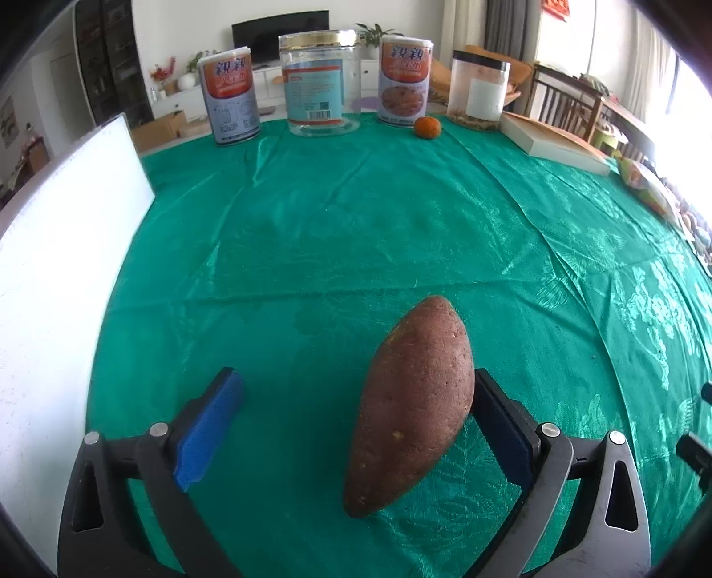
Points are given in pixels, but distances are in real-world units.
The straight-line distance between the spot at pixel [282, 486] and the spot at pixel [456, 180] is 24.4 cm.
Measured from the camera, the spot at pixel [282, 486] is 8.6 cm away.
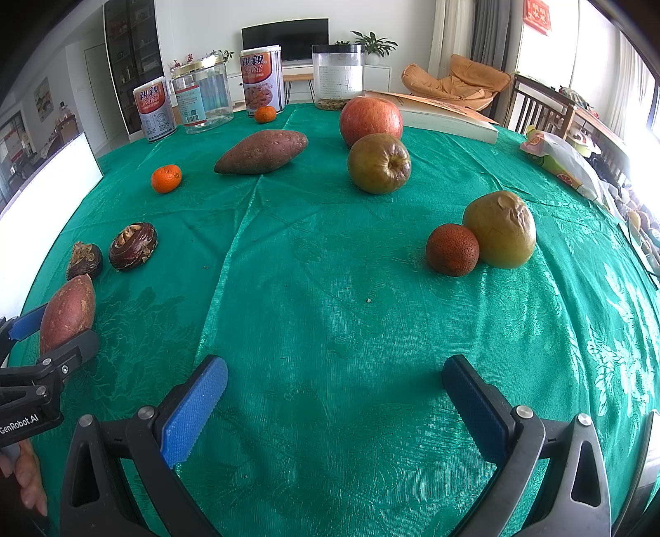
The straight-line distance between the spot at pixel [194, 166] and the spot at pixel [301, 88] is 240.3 cm.
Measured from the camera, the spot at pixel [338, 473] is 8.3 cm away.
